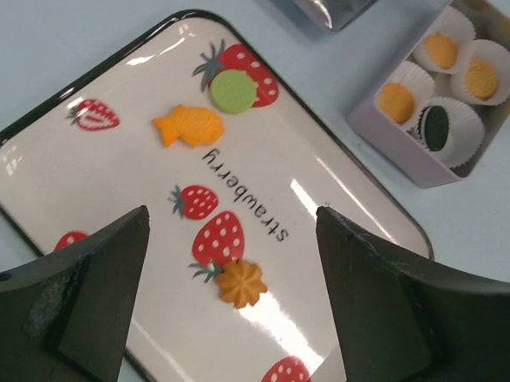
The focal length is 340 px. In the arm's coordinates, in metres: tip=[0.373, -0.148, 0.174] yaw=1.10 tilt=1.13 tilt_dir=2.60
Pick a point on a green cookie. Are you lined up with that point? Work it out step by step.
Green cookie: pixel (233, 89)
Spot straight below the gripper: (209, 239)
Gap right in the picture: about 0.021 m
Gap up in the picture: about 0.142 m
Picture right, in the arm's axes = (cos(yaw), sin(yaw)) = (cos(1.10), sin(1.10)) = (0.454, 0.891)
Picture up, in the arm's axes = (-sin(yaw), cos(yaw)) = (-0.891, 0.454)
Move = gap right * picture right + gap up * picture up = 0.021 * (0.454, 0.891) + 0.142 * (-0.891, 0.454) = (-0.117, 0.083) m
Target = tip + move = (0.373, -0.148) + (-0.117, 0.083) = (0.256, -0.065) m
Distance to move = sqrt((-0.117)^2 + 0.083^2) = 0.143 m
Lined up (within 0.02 m)? 0.143 >= 0.02, so no
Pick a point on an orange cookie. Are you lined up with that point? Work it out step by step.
Orange cookie: pixel (481, 78)
Spot straight below the gripper: (209, 239)
Gap right in the picture: about 0.297 m
Gap up in the picture: about 0.173 m
Picture right, in the arm's axes = (cos(yaw), sin(yaw)) = (cos(1.10), sin(1.10)) = (0.454, 0.891)
Picture up, in the arm's axes = (-sin(yaw), cos(yaw)) = (-0.891, 0.454)
Move = gap right * picture right + gap up * picture up = 0.297 * (0.454, 0.891) + 0.173 * (-0.891, 0.454) = (-0.019, 0.343) m
Target = tip + move = (0.373, -0.148) + (-0.019, 0.343) = (0.354, 0.195) m
Distance to move = sqrt((-0.019)^2 + 0.343^2) = 0.344 m
Lined up (within 0.02 m)? 0.344 >= 0.02, so no
